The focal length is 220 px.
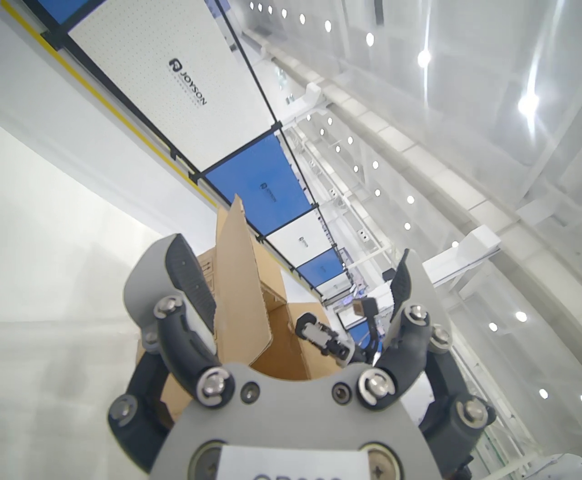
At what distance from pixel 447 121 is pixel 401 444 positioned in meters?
6.619

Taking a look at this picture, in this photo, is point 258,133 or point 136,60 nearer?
point 136,60

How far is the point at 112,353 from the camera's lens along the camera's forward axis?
0.291m

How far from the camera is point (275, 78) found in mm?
7453

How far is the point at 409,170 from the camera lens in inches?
245.58

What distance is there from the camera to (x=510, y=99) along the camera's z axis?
136.65 inches

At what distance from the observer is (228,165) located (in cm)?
250.6

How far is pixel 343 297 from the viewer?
6124 mm

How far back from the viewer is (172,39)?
156.6 cm

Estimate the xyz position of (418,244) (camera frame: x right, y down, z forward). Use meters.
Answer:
(3.790, 0.145, 6.740)

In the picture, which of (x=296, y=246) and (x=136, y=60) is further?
(x=296, y=246)

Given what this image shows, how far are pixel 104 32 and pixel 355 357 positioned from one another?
2512 mm

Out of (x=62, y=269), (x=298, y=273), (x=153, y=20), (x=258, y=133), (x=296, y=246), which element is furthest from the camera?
(x=298, y=273)

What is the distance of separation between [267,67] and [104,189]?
8636mm

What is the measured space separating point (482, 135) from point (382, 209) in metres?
3.537

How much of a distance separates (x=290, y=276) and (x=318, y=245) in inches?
32.42

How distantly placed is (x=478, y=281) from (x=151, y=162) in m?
7.411

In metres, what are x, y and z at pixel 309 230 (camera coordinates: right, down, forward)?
(0.217, -0.166, 3.787)

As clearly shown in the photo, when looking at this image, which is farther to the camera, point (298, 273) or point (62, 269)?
point (298, 273)

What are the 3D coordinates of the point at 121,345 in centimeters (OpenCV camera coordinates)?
(-26.4, 15.8, 31.0)

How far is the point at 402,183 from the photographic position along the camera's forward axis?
6476mm

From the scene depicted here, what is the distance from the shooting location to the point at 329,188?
7.700 m

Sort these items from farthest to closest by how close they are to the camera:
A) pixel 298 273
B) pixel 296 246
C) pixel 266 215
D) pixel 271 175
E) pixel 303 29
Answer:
pixel 303 29 > pixel 298 273 > pixel 296 246 > pixel 266 215 > pixel 271 175
